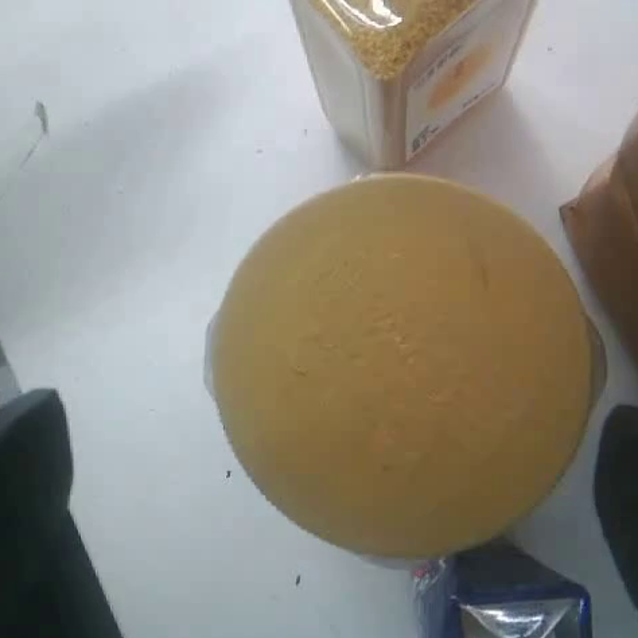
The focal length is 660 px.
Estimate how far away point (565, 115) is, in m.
0.323
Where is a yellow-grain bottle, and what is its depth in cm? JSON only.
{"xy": [413, 61], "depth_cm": 20.9}
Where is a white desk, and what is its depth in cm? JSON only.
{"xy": [113, 203], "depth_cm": 34.1}
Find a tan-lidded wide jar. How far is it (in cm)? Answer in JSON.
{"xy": [403, 362], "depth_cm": 15.2}
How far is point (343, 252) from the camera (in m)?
0.156
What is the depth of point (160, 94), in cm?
34.7
